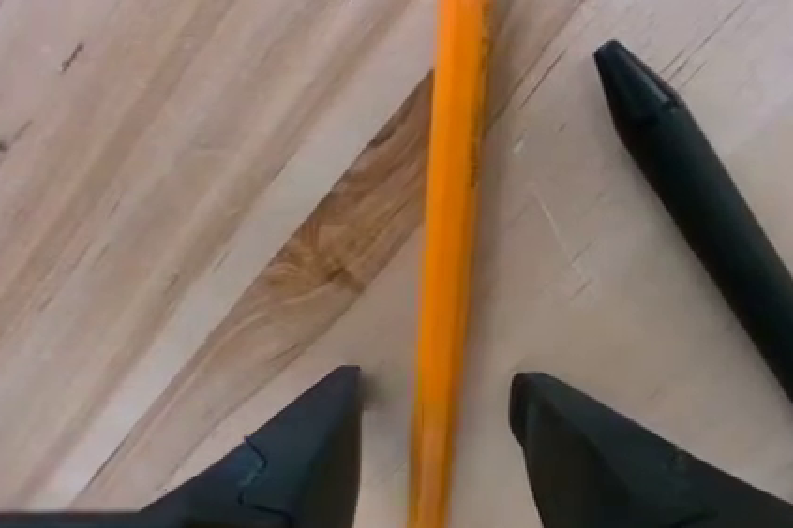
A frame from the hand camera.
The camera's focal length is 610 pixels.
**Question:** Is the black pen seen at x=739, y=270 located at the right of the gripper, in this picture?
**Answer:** Yes.

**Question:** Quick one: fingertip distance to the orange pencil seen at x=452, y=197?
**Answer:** Around 1.5 inches to the orange pencil seen at x=452, y=197.

